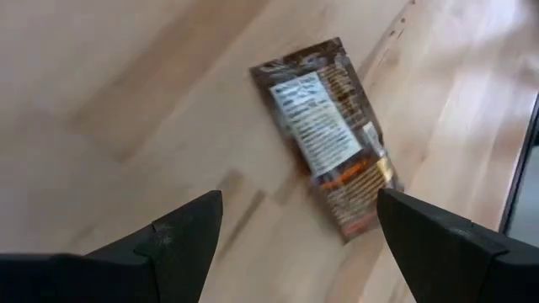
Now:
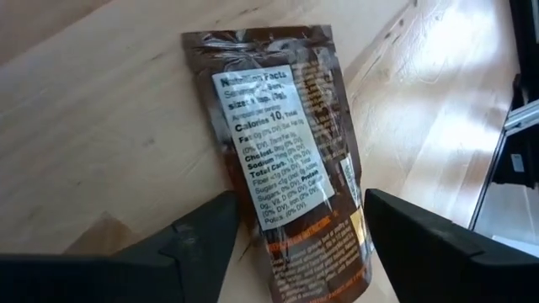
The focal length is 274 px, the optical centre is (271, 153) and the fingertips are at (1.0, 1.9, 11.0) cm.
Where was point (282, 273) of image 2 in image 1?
[333, 200]
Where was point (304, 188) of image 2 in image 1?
[339, 147]
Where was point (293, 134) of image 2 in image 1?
[326, 114]
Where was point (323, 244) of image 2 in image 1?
[358, 182]
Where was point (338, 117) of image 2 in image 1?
[357, 98]
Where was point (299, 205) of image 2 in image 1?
[337, 158]
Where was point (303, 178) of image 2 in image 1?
[337, 141]
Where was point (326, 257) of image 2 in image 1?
[361, 190]
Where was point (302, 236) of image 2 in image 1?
[341, 174]
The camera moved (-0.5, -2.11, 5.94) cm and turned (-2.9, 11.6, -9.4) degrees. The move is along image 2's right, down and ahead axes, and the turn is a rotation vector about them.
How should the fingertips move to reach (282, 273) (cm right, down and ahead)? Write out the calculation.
Same point in image 1: (333, 200)
Lens distortion: small
Without the rotation = (333, 200) rotated by (2.9, -11.6, 9.4) degrees = (269, 190)
Disparity in y = 190 − 273 = -83 px
Pixels from centre = 190 − 153 = 37 px
Depth = (focal length × move down − pixels from centre × move ahead) ÷ disparity = (274 × (-2.11) − 37 × 5.94) ÷ (-83) = (-578.14 − 219.78) ÷ (-83) = -797.92 ÷ (-83) = 9.6 cm
Right of the camera = (x − centre x) × depth ÷ focal length = (282 − 271) × 9.6 ÷ 274 = 0.4 cm
Down from the camera = (y − centre y) × depth ÷ focal length = (273 − 153) × 9.6 ÷ 274 = 4.2 cm
Offset = (right, down, depth) − fingertips = (0.4, 4.2, 9.6) − (1.0, 1.9, 11.0) = (-0.6, 2.3, -1.4) cm
Between the fingers? maybe
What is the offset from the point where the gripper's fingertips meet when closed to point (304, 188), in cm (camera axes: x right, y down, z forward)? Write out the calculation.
Same point in image 1: (339, 147)
Lens distortion: small
Without the rotation = (339, 147) rotated by (2.9, -11.6, 9.4) degrees = (284, 140)
Disparity in y = 140 − 188 = -48 px
Pixels from centre = 140 − 153 = -13 px
Depth = (focal length × move down − pixels from centre × move ahead) ÷ disparity = (274 × (-2.11) − (-13) × 5.94) ÷ (-48) = (-578.14 − (-77.22)) ÷ (-48) = -500.92 ÷ (-48) = 10.4 cm
Right of the camera = (x − centre x) × depth ÷ focal length = (304 − 271) × 10.4 ÷ 274 = 1.3 cm
Down from the camera = (y − centre y) × depth ÷ focal length = (188 − 153) × 10.4 ÷ 274 = 1.3 cm
Offset = (right, down, depth) − fingertips = (1.3, 1.3, 10.4) − (1.0, 1.9, 11.0) = (0.3, -0.6, -0.6) cm
Between the fingers? yes
